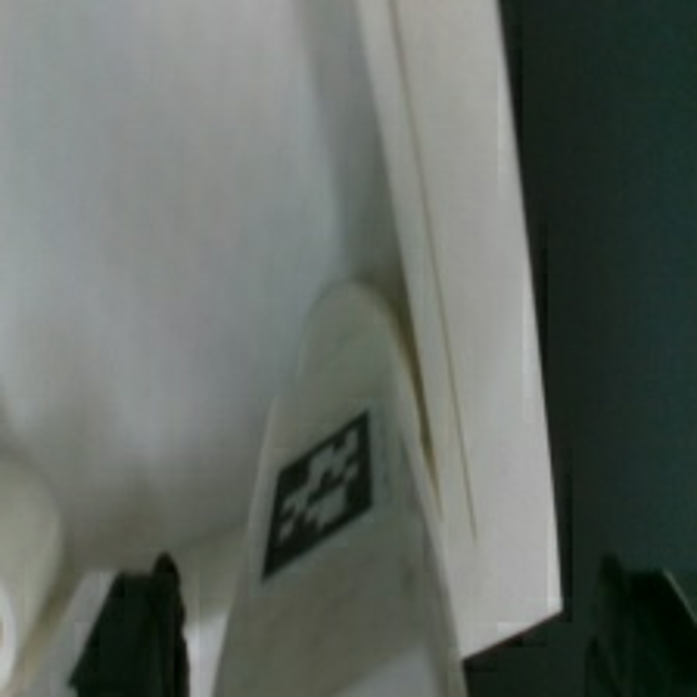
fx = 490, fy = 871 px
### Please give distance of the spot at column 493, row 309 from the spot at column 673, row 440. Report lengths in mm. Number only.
81

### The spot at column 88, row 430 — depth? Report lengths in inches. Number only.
6.0

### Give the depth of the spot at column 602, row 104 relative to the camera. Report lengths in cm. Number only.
13.5

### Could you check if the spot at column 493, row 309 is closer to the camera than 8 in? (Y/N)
Y.

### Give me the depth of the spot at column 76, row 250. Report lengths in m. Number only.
0.141

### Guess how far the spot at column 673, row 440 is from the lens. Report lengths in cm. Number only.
15.6

